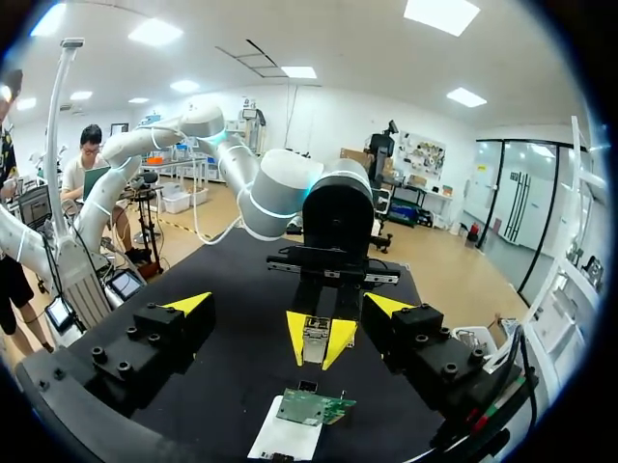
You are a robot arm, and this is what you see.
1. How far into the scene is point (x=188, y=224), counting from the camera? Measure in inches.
About 93.2 in
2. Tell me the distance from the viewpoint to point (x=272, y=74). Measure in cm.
About 317.1 cm
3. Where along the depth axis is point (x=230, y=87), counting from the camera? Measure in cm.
About 383.7 cm
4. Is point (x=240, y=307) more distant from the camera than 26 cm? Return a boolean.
True
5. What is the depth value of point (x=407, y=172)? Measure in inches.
About 140.7 in
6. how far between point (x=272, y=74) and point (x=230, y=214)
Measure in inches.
About 111.7 in
